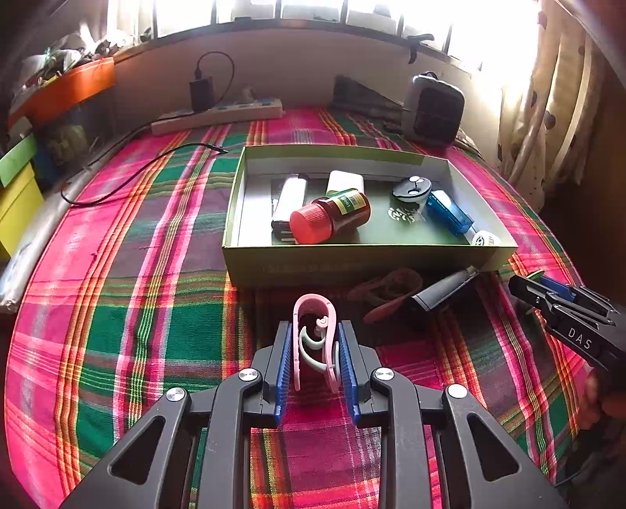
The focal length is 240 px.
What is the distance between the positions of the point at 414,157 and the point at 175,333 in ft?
0.933

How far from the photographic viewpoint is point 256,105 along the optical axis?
1.195ft

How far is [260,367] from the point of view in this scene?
0.083 meters

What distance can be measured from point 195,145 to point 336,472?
39.9 centimetres

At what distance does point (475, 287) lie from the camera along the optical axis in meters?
0.171

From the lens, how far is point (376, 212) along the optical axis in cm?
21.3

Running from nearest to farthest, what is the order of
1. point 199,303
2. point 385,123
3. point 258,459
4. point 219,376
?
point 258,459 < point 219,376 < point 199,303 < point 385,123

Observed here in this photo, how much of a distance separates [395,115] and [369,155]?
1.035 ft

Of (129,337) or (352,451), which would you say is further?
(129,337)

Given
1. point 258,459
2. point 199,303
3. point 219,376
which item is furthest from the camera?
point 199,303

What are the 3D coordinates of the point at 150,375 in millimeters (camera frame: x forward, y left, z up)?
(109, 97, -65)

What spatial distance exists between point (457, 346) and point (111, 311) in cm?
24.8

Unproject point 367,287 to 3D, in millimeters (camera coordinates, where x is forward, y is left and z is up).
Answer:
(145, -34, -13)

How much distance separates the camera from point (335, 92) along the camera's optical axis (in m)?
0.441

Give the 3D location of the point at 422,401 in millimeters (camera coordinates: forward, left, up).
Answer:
(65, -37, -45)

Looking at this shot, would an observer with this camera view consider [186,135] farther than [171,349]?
Yes

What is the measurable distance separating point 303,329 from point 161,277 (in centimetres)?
11.6

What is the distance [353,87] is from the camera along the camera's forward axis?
0.417 meters

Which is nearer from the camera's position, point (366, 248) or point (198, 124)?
point (366, 248)

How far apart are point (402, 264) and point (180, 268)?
156 millimetres

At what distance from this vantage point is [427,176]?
0.845 feet

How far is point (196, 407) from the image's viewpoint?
6.3 centimetres

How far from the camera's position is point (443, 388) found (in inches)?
4.67
